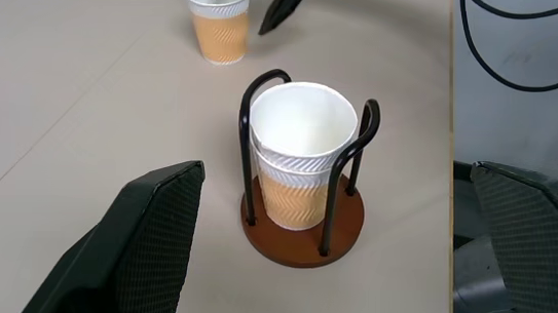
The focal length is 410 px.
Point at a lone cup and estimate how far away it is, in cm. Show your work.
Location: (219, 20)
Opposite edges: (192, 18), (248, 18)
Apparent size = 248 - 192 = 56 px
True size ≈ 6.0 cm
Depth = focal length * true size / apparent size = 410 * 6.0 / 56 = 43.9 cm
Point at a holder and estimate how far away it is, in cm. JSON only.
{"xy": [300, 249], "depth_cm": 31.3}
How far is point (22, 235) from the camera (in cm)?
32.5
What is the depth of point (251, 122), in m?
0.263
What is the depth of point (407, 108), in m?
0.437
